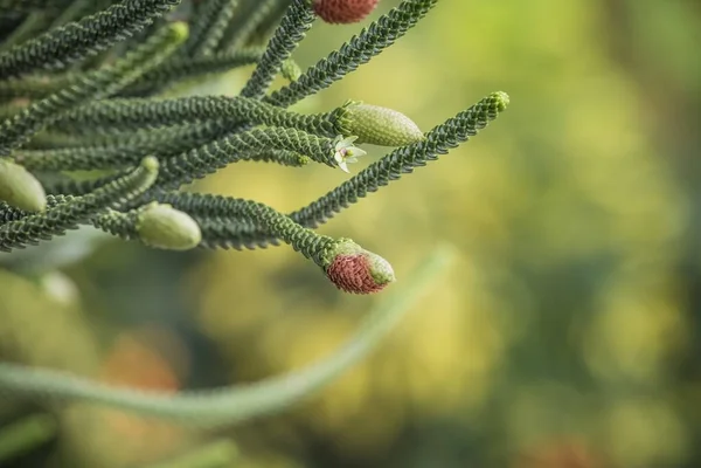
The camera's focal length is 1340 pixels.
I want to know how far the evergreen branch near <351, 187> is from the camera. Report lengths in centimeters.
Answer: 60.6 cm
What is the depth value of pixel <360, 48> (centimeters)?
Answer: 59.1 cm
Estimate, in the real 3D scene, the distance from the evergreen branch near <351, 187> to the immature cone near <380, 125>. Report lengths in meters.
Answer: 0.044 m
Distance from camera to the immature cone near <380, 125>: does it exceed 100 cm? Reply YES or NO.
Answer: NO
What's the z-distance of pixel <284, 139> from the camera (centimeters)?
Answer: 58.1 cm
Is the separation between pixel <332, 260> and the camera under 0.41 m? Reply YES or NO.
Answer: NO
